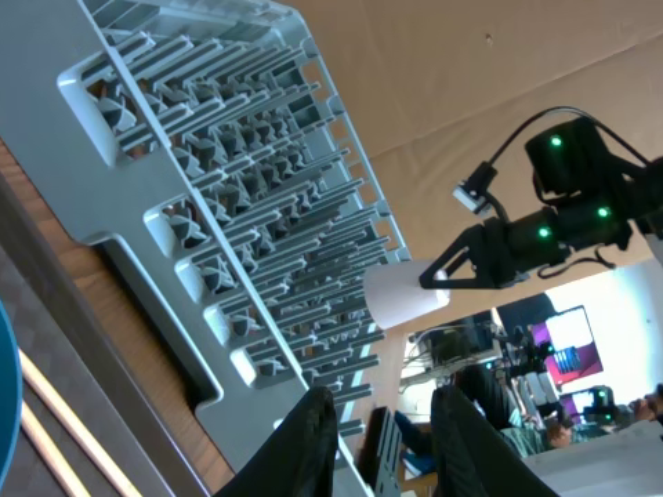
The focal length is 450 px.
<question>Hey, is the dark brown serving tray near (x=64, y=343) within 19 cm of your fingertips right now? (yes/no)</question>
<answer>no</answer>
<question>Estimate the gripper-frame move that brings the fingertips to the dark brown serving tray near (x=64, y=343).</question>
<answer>20.1 cm to the left, 10.4 cm down, 15.4 cm forward</answer>
